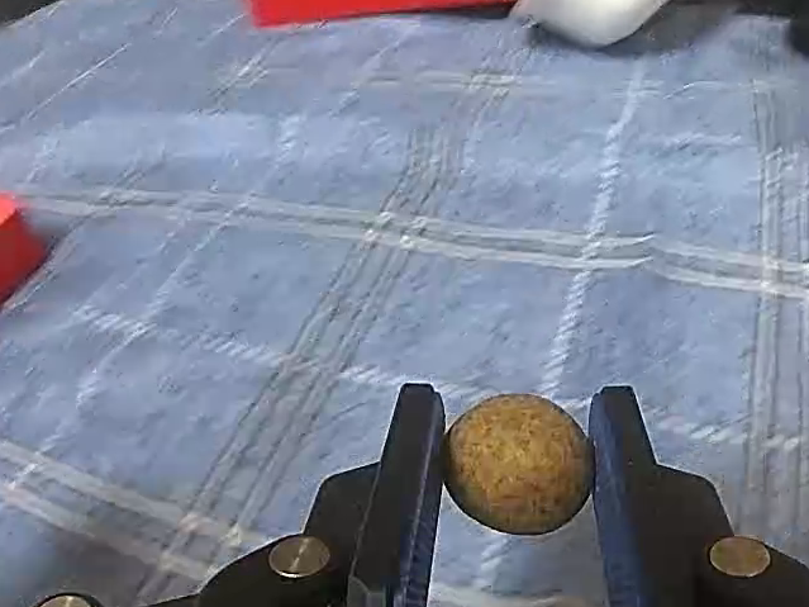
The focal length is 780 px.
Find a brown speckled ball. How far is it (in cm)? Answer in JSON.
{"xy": [517, 461], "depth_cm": 10.3}
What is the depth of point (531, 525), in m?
0.103
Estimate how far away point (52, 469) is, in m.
0.212
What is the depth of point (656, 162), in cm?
33.2
